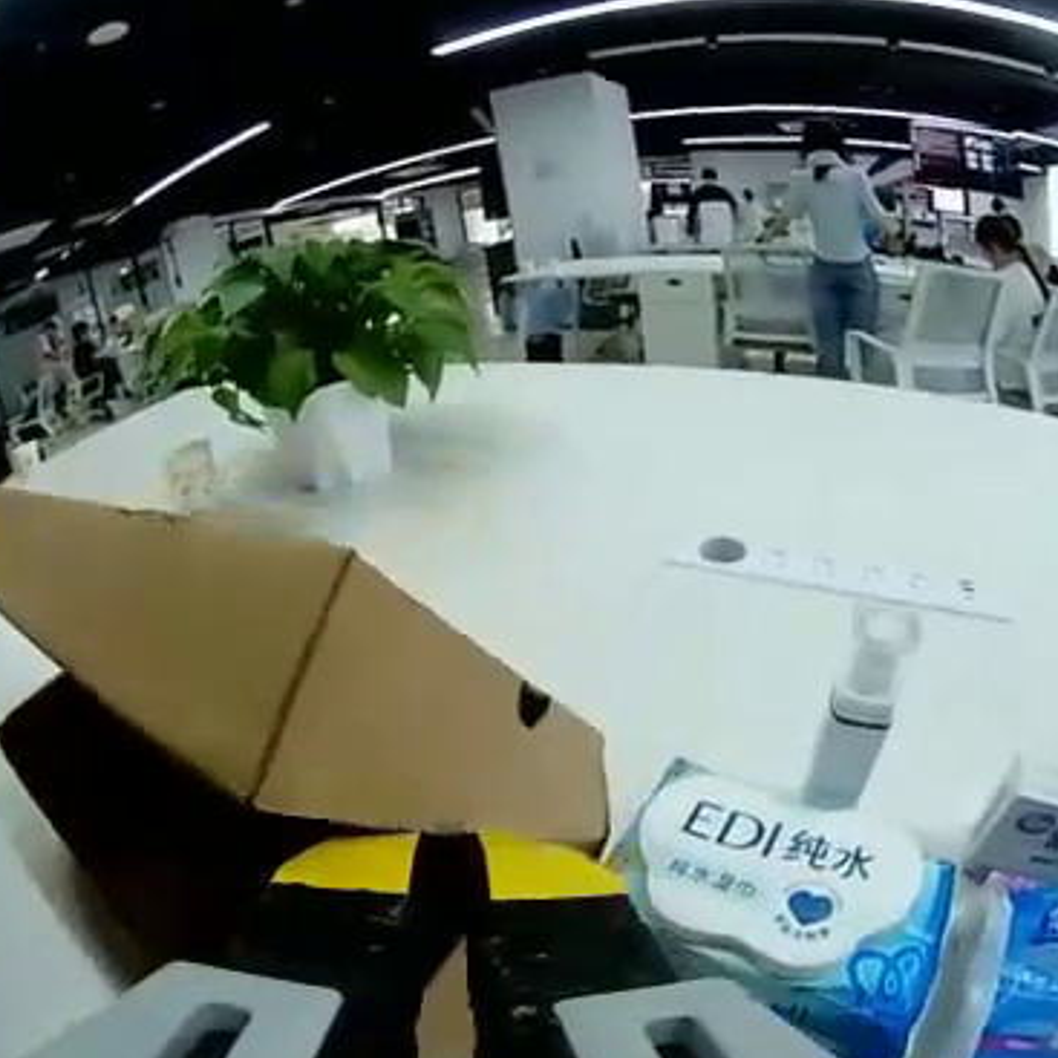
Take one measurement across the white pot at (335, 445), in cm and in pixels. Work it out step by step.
Actual span ≈ 13.3 cm
Opposite edges: (283, 455), (387, 420)
Span in the image = √((387 − 283)² + (455 − 420)²) = 110 px
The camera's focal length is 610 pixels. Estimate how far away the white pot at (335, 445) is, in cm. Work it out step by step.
Distance = focal length × actual span / span in the image = 610 × 13.3 / 110 = 73.8 cm
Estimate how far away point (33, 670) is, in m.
0.478
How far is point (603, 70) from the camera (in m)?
4.165
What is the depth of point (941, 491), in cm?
46.8
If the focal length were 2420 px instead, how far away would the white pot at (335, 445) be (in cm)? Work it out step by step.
Distance = focal length × actual span / span in the image = 2420 × 13.3 / 110 = 292.6 cm
